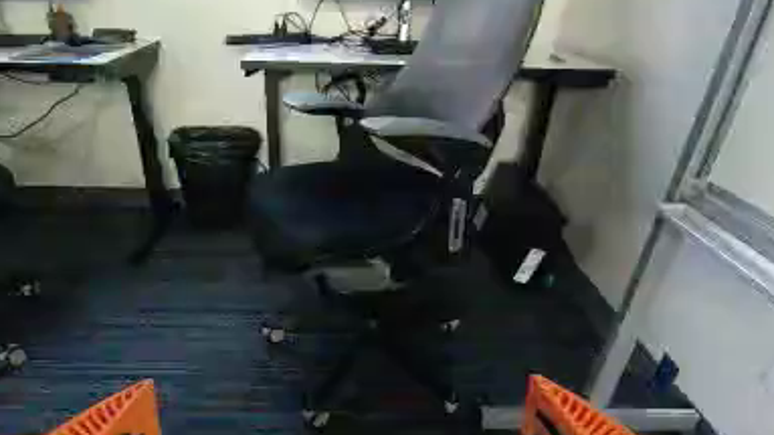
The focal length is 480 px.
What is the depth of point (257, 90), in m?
2.089
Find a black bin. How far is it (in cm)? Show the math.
Location: (215, 160)
Endpoints: (215, 128), (215, 227)
Size in pixels = 227 - 128 = 99 px
True size ~ 42.6 cm
Depth = focal length * true size / size in pixels = 480 * 42.6 / 99 = 206.5 cm
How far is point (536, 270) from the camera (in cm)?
183.5
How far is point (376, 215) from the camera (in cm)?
109.6
